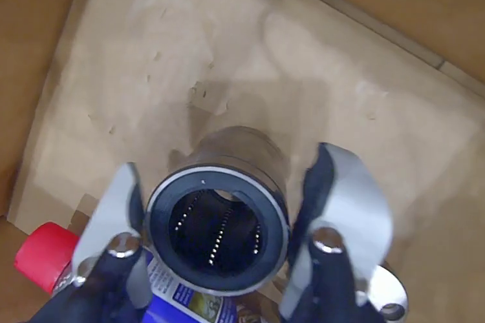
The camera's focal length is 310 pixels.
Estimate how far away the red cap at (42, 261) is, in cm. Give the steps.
Physical size: about 3.2 cm
Edge pixels: (30, 280), (65, 229)
Size in pixels = sqrt((65 - 30)^2 + (280 - 229)^2) = 62 px
Depth = focal length * physical size / size in pixels = 310 * 3.2 / 62 = 16.0 cm
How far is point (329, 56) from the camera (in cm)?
14.1
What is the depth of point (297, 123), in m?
0.15
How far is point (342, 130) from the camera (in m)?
0.15
